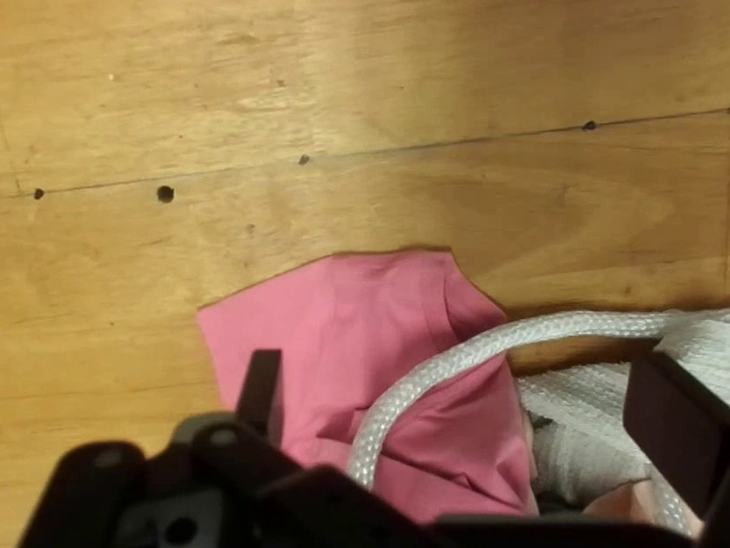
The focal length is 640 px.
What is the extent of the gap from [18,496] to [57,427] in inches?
2.38

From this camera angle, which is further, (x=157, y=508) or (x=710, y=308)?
(x=710, y=308)

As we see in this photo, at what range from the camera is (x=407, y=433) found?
1.061ft

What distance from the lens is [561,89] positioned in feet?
1.053

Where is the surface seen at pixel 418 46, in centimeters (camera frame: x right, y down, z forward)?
(2.5, -11.1, 31.6)

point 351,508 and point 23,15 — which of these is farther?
point 23,15

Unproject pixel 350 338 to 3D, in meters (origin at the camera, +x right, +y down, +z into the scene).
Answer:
(-0.008, 0.035, 0.353)

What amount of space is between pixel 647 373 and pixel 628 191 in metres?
0.204

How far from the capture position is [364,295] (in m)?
0.347

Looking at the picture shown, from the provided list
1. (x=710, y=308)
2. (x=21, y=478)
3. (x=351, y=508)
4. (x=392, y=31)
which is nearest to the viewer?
(x=351, y=508)

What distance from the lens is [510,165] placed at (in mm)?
332

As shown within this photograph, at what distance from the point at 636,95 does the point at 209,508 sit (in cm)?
29.3

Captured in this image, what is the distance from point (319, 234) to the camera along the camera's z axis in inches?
13.58

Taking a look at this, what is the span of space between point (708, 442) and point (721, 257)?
0.811 ft

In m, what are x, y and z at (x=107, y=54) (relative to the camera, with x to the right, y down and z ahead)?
(-0.130, -0.111, 0.321)

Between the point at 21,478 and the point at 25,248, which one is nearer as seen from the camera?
the point at 25,248

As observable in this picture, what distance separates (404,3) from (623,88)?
11.4 centimetres

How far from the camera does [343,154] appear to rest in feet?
1.090

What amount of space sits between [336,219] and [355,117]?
5.4 centimetres

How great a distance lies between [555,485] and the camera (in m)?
0.350

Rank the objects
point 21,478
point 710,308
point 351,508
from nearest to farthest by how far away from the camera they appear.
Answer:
point 351,508, point 710,308, point 21,478

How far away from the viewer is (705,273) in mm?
346

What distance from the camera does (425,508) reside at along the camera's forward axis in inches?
12.02
